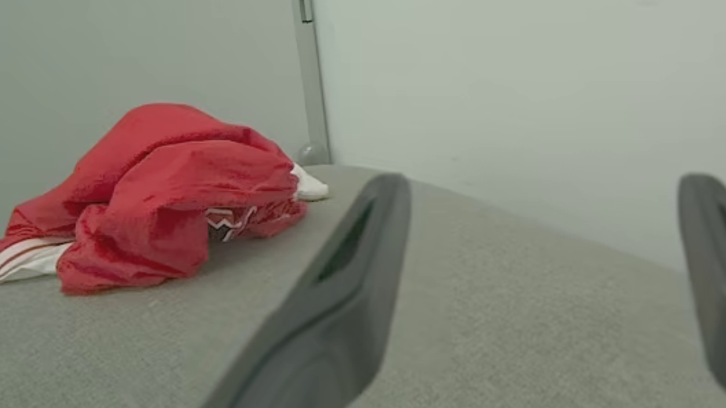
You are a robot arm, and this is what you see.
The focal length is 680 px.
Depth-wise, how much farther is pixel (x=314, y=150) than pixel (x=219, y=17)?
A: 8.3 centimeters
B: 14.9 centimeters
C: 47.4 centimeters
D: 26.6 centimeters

B

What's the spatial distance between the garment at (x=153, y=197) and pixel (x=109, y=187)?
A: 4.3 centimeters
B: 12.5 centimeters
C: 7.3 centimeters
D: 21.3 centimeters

C

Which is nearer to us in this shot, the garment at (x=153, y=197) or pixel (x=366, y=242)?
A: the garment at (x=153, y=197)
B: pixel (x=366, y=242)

B

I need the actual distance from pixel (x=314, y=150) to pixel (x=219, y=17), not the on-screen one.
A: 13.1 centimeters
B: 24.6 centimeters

B

